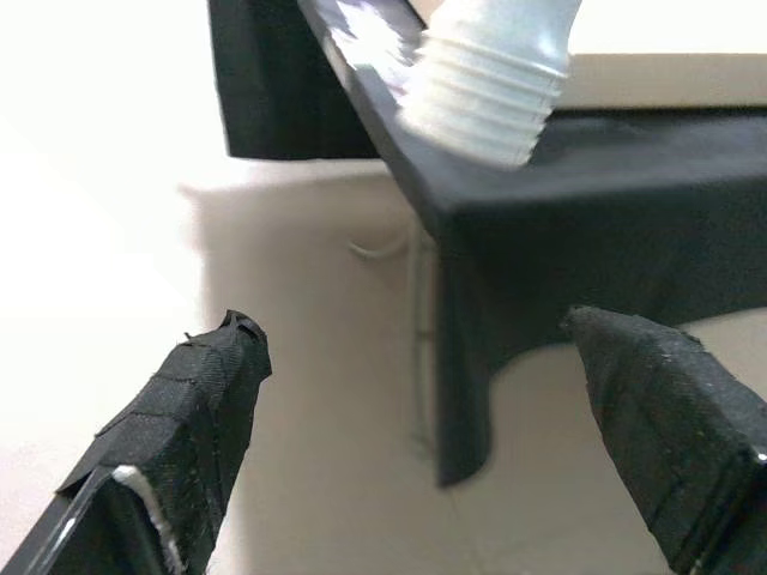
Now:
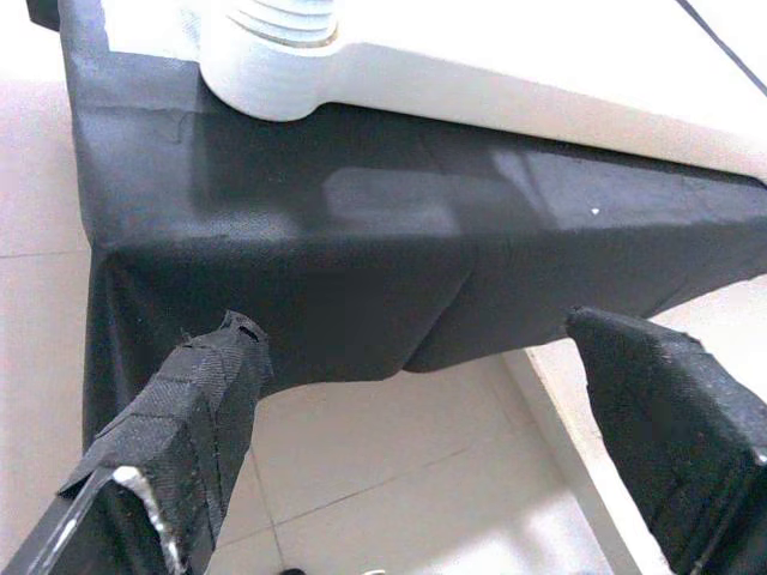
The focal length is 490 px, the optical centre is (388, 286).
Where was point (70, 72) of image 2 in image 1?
[371, 141]
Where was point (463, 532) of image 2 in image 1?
out of view
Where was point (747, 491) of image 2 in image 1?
on the gripper
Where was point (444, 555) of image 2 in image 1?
out of view
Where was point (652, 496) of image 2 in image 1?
on the gripper
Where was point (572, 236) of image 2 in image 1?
out of view
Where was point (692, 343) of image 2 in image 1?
on the gripper
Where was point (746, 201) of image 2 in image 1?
out of view
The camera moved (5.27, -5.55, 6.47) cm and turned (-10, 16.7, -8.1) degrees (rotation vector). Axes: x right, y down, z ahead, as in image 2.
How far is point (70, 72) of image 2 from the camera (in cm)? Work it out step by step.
Same point in image 1: (371, 141)
Lens distortion: small
With the camera's turn undone = (371, 141) rotated by (10, -16.7, 8.1) degrees = (246, 19)
Disparity in x = 246 − 70 = 176 px
Pixels from centre = 246 − 388 = -142 px
Depth = (focal length × move right − pixels from centre × move ahead) ÷ disparity = (490 × 5.27 − (-142) × 6.47) ÷ 176 = (2582.3 − (-918.74)) ÷ 176 = 3501.04 ÷ 176 = 19.9 cm
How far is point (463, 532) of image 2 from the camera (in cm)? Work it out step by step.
Same point in image 1: out of view, so can't triangulate
Depth by eye ≈ 87.5 cm
